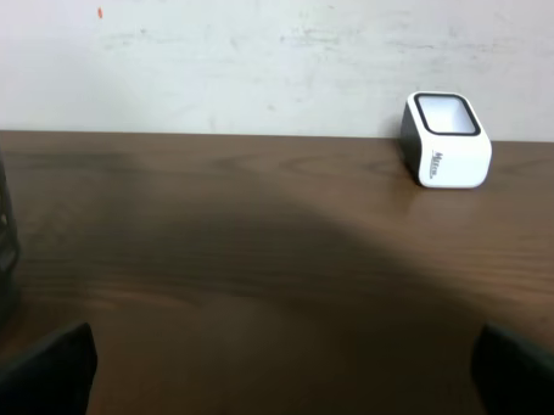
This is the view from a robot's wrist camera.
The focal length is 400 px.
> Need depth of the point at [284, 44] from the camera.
20.9 inches.
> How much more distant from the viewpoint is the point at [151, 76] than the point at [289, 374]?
11.3 inches.
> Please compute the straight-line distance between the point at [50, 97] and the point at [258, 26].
12.3 inches.
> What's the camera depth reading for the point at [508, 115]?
23.4 inches.
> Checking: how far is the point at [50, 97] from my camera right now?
22.2 inches.
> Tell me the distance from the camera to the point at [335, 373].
10.5 inches.
